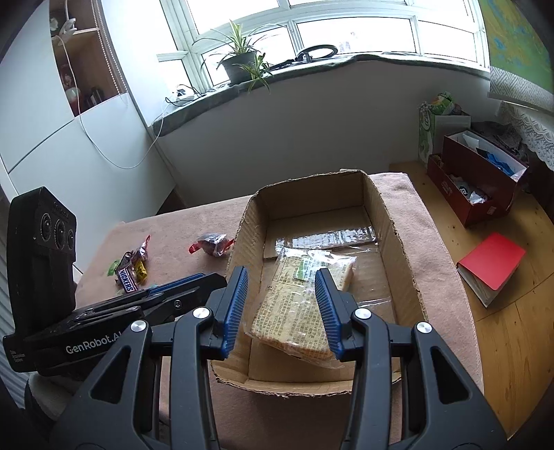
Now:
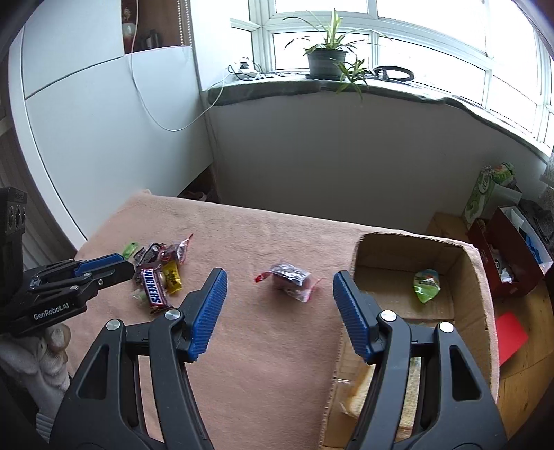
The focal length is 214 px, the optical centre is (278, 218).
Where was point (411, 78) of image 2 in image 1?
[335, 51]
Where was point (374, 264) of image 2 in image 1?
[285, 215]
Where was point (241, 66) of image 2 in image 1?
[178, 94]
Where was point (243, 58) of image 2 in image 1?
[179, 86]
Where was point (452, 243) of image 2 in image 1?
[347, 171]
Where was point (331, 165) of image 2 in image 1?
[273, 154]
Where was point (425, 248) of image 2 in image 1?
[322, 184]
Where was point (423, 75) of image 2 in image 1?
[346, 44]
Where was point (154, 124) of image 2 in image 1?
[114, 167]
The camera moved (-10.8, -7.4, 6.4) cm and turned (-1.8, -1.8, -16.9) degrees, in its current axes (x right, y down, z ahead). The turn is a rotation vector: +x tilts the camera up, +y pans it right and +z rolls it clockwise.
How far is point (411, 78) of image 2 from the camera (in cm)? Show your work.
Same point in image 1: (335, 51)
Lens distortion: too large to triangulate
Depth ≈ 82.1 cm
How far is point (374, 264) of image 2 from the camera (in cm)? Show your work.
Same point in image 1: (285, 215)
Lens distortion: too large to triangulate
Depth ≈ 26.8 cm
